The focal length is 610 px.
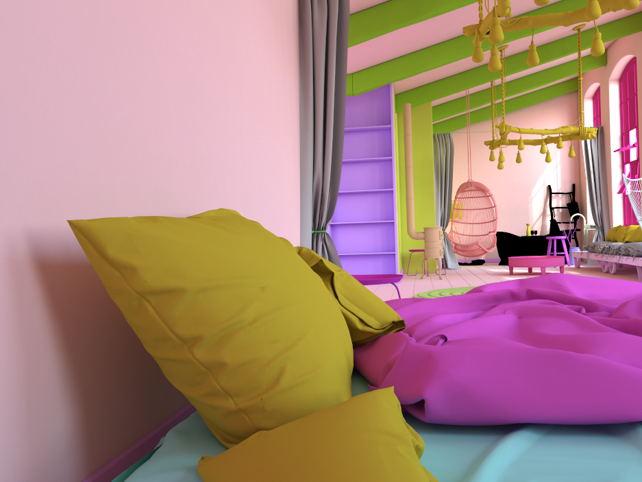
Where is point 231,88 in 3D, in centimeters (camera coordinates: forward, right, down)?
(288, -42, -72)

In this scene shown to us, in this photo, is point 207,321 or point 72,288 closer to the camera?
point 207,321

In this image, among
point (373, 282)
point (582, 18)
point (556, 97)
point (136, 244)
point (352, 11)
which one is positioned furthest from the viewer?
point (556, 97)

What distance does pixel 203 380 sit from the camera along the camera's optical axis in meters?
1.37

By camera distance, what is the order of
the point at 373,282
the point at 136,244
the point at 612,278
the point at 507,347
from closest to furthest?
1. the point at 136,244
2. the point at 507,347
3. the point at 373,282
4. the point at 612,278

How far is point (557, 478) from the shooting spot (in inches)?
47.4

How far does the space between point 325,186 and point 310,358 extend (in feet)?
10.4

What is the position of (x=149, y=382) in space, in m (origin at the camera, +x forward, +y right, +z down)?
(1.92, -0.54, 0.45)

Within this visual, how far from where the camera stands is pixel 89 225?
4.27 feet

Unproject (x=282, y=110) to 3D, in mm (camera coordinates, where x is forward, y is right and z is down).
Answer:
(3971, -250, -855)

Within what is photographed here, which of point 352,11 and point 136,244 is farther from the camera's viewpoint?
point 352,11

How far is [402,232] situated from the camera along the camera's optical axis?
439 inches

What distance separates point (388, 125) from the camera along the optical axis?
900cm

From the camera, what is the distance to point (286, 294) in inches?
59.2

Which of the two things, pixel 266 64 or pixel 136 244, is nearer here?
pixel 136 244

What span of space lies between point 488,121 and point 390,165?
5807 mm

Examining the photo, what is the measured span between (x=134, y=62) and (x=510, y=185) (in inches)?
515

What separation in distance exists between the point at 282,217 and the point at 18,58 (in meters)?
2.58

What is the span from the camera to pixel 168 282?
4.39 feet

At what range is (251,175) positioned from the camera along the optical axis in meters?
3.17

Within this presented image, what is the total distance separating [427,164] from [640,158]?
3490 millimetres

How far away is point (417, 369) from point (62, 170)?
995 millimetres

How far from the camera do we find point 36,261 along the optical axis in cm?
138
